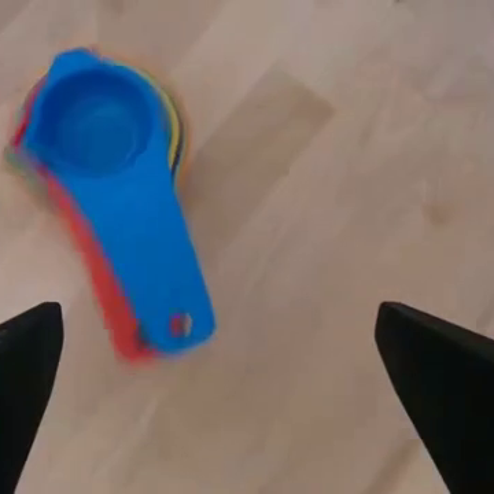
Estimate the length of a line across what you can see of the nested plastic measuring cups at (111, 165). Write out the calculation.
Actual span ≈ 13.8 cm
Endpoints: (54, 58), (206, 341)
Apparent span = √((206 - 54)² + (341 - 58)²) = 321 px
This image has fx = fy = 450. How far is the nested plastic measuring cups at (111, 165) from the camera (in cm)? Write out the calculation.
Depth = focal length × actual span / apparent span = 450 × 13.8 / 321 = 19.3 cm
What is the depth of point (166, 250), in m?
0.183
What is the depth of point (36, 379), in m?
0.089
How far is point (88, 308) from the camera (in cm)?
24.4
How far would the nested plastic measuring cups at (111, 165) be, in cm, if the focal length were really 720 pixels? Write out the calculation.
Depth = focal length × actual span / apparent span = 720 × 13.8 / 321 = 31.0 cm
